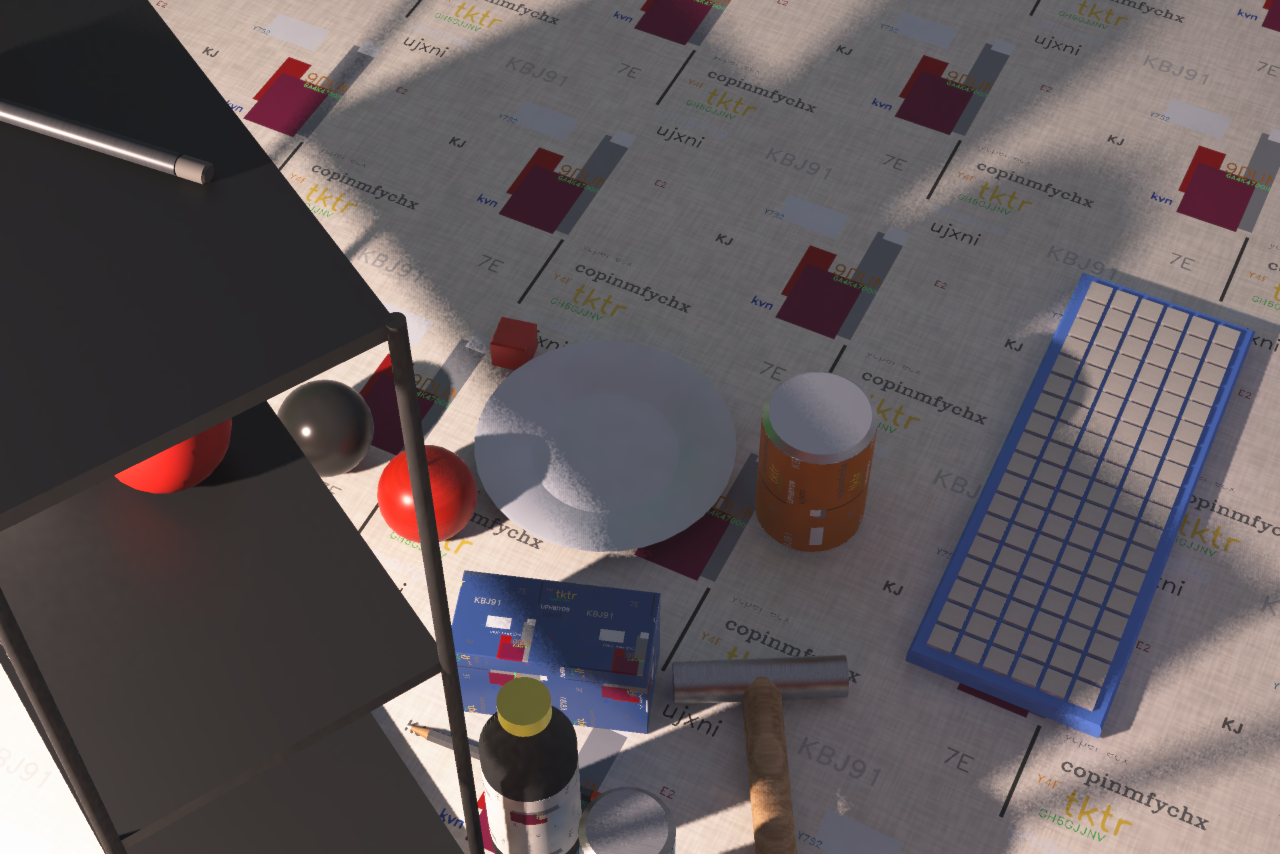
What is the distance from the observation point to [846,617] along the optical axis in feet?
4.364

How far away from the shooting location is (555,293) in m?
1.498

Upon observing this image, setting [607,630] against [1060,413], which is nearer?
[607,630]

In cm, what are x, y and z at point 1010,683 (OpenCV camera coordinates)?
(23.5, 16.3, 128.4)

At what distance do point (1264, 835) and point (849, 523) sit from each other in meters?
0.323

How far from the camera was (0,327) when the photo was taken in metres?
0.791

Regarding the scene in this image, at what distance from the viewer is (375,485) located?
1.394 metres

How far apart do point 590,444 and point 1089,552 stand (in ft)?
1.136

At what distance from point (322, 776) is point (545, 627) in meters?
0.167

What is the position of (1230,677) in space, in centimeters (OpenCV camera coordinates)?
(38.0, 16.1, 130.3)

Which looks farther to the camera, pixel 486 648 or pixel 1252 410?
pixel 1252 410

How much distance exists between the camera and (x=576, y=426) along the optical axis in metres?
1.419

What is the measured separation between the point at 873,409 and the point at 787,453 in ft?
0.215

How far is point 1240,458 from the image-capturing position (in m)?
1.406

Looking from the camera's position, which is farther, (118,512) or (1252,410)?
(1252,410)

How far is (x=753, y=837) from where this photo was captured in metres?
1.237

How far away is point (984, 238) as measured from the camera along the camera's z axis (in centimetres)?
152.9
